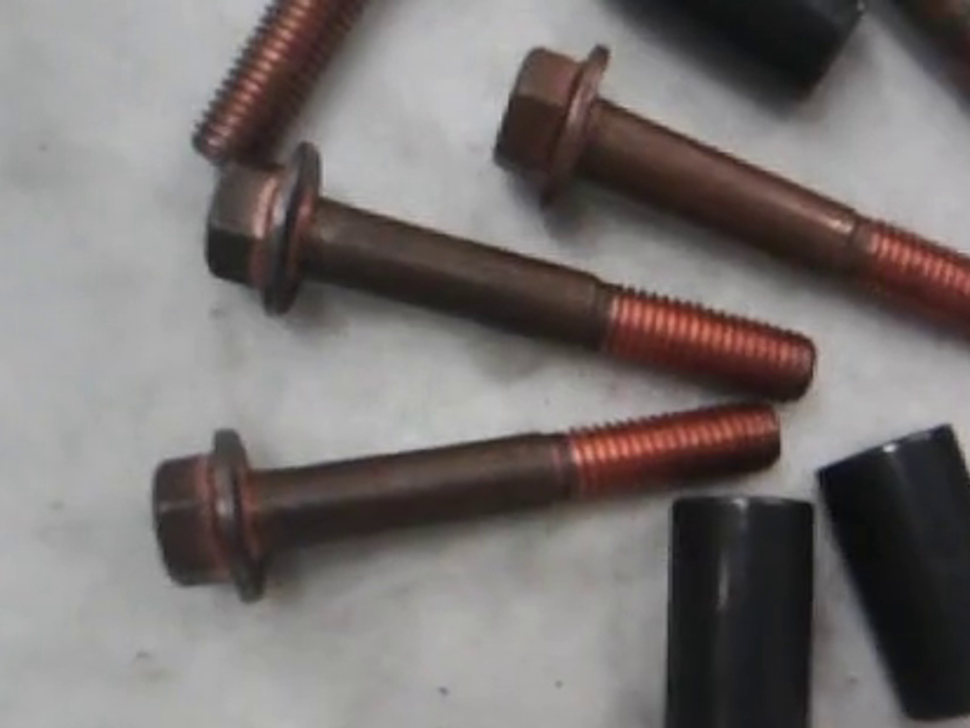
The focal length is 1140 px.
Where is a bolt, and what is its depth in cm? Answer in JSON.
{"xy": [558, 134], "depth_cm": 13.4}
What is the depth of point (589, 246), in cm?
14.8
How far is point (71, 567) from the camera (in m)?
0.14
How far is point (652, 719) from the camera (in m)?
0.14
